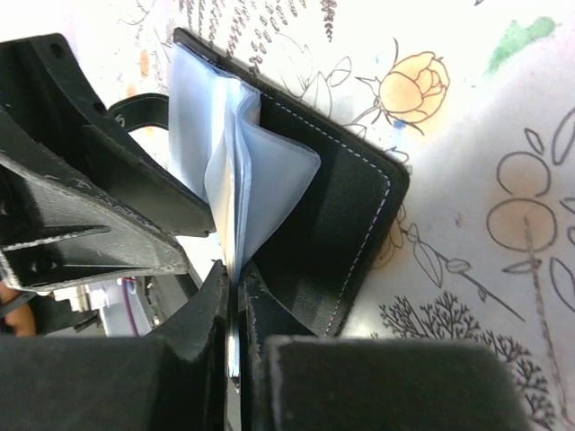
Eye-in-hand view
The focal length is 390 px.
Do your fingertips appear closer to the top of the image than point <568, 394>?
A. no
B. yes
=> B
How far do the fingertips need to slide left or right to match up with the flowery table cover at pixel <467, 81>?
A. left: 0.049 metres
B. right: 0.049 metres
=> B
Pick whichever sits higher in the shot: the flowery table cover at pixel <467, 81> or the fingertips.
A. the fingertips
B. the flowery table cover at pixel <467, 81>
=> B
